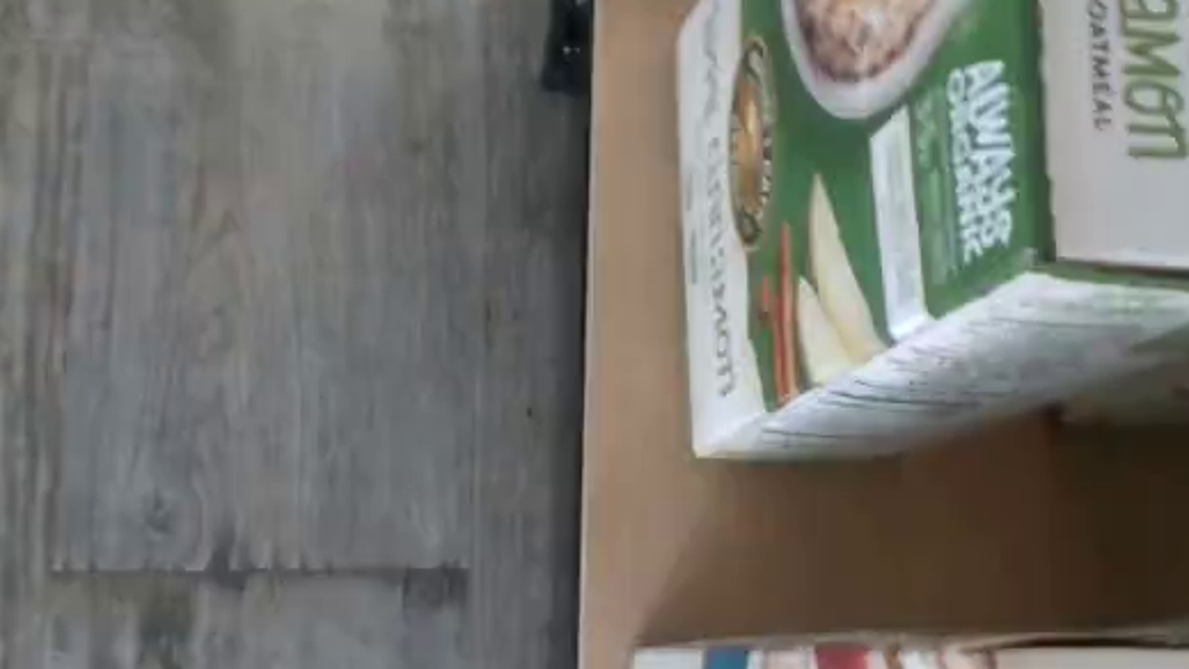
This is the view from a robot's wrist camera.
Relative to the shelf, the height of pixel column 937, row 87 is 7.1in.
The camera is 15.0in above the shelf.
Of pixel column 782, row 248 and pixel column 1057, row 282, pixel column 1057, row 282 is higher.
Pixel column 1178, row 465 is 0.0in above the shelf.
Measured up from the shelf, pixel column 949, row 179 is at 7.2in.
